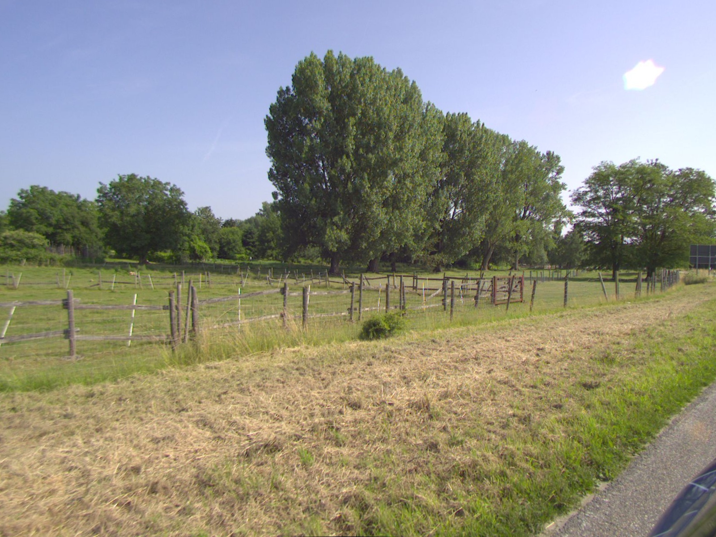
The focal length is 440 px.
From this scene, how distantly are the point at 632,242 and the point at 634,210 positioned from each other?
452 centimetres

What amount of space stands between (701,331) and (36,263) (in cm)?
7371

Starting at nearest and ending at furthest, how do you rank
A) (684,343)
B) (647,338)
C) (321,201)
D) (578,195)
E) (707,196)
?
(684,343) < (647,338) < (321,201) < (707,196) < (578,195)

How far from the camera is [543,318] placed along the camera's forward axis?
15.1 m

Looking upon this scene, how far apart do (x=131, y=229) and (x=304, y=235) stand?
30.7 metres

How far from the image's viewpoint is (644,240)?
6682 centimetres

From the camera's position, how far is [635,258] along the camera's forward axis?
66.1 m

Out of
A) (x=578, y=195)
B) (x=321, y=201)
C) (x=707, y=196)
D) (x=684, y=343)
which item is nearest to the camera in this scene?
(x=684, y=343)

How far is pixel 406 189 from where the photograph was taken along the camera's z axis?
2513 inches

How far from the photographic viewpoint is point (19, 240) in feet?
212

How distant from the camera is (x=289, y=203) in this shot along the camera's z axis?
6149cm

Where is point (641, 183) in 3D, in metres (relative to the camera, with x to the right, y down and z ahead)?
(42.44, -12.29, 67.59)

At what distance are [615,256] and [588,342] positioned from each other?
241ft

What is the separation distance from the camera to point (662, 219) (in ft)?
205

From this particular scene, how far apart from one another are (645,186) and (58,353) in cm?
7693

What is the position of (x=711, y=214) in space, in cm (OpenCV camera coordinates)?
(5576, -828, 7167)

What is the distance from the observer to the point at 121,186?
73988 mm

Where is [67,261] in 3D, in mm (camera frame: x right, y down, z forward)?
(-42417, -939, 63670)

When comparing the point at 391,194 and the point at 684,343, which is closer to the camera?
the point at 684,343

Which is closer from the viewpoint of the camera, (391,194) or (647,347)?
(647,347)

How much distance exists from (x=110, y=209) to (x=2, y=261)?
18.6m

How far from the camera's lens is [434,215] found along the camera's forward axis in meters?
79.9

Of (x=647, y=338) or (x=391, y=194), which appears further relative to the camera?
(x=391, y=194)
